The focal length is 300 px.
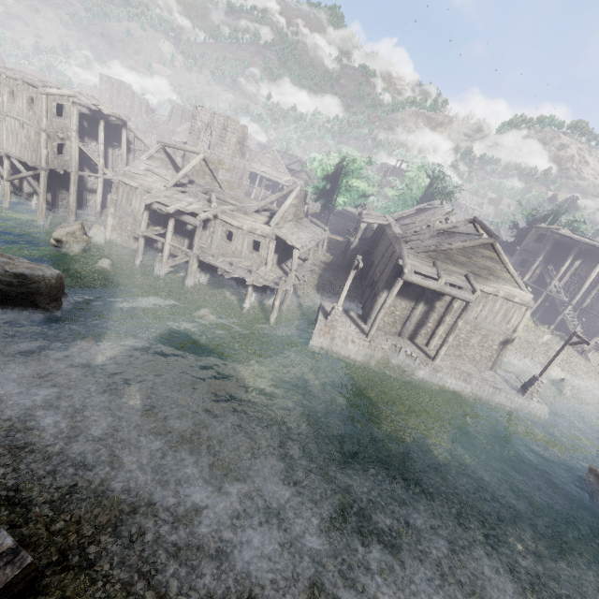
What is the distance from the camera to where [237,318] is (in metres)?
20.2

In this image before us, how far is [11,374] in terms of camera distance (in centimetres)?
1136

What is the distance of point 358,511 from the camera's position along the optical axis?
34.2 ft

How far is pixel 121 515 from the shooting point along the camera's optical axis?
802cm

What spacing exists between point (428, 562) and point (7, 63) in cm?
10990

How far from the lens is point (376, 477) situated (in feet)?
39.0

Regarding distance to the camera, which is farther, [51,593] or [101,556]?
[101,556]

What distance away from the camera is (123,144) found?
2870cm

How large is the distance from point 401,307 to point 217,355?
1285cm

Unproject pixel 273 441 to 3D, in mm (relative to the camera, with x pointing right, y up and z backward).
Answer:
(-1044, -5752, -12148)

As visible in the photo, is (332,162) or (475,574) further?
(332,162)

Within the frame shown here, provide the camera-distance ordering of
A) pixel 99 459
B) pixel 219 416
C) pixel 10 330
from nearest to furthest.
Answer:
1. pixel 99 459
2. pixel 219 416
3. pixel 10 330

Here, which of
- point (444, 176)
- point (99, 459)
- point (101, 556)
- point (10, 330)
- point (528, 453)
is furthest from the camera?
point (444, 176)

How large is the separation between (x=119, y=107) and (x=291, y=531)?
73.4 m

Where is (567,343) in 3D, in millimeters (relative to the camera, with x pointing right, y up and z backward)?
(16507, -2679, -18438)

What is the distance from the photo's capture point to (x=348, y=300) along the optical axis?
1061 inches

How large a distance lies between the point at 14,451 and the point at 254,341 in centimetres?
1142

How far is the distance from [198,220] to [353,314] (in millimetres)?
13101

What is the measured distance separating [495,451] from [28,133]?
126 feet

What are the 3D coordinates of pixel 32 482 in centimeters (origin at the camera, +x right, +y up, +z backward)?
(-714, -489, -801)

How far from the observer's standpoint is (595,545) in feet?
39.5

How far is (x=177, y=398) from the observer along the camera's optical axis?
1255cm

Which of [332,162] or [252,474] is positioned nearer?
[252,474]
